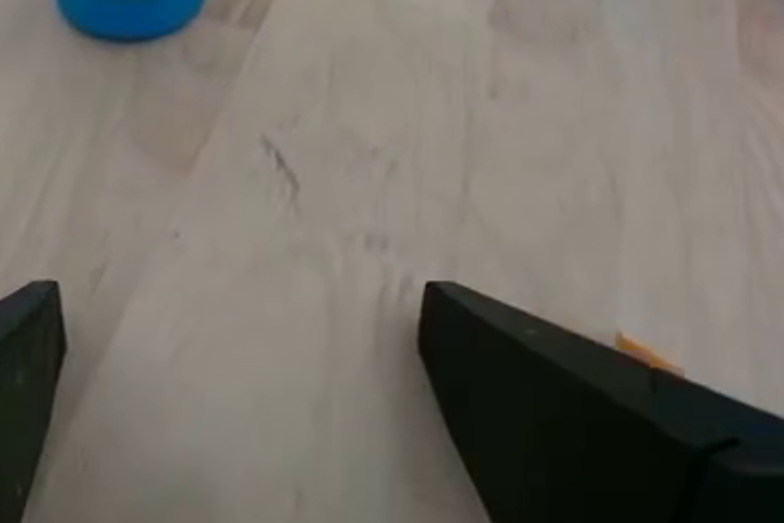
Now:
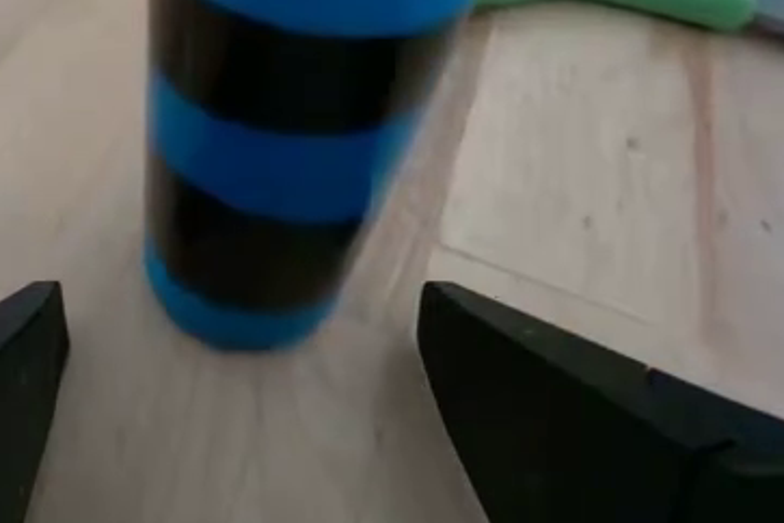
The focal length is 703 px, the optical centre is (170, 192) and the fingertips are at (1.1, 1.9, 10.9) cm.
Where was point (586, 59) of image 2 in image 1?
out of view
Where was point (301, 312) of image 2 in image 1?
out of view
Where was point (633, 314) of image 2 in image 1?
[436, 8]
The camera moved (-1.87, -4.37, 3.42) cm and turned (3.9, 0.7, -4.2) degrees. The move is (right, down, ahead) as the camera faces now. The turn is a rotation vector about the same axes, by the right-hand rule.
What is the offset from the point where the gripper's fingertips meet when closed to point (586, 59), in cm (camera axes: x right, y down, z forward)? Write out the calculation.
In image 1: out of view, so can't triangulate
Depth ≈ 14.9 cm
Right of the camera = (x - centre x) * depth / focal length = (586 - 170) * 14.9 / 703 = 8.8 cm
Down from the camera = (y - centre y) * depth / focal length = (59 - 192) * 14.9 / 703 = -2.8 cm
Offset = (right, down, depth) - fingertips = (8.8, -2.8, 14.9) - (1.1, 1.9, 10.9) = (7.7, -4.7, 4.0) cm
If I closed now, would that point be between the fingertips? no
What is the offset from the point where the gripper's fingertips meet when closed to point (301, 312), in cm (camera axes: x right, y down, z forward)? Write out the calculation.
In image 1: out of view, so can't triangulate
Depth ≈ 9.9 cm
Right of the camera = (x - centre x) * depth / focal length = (301 - 170) * 9.9 / 703 = 1.8 cm
Down from the camera = (y - centre y) * depth / focal length = (312 - 192) * 9.9 / 703 = 1.7 cm
Offset = (right, down, depth) - fingertips = (1.8, 1.7, 9.9) - (1.1, 1.9, 10.9) = (0.7, -0.2, -1.0) cm
If I closed now, would that point be between the fingertips? yes
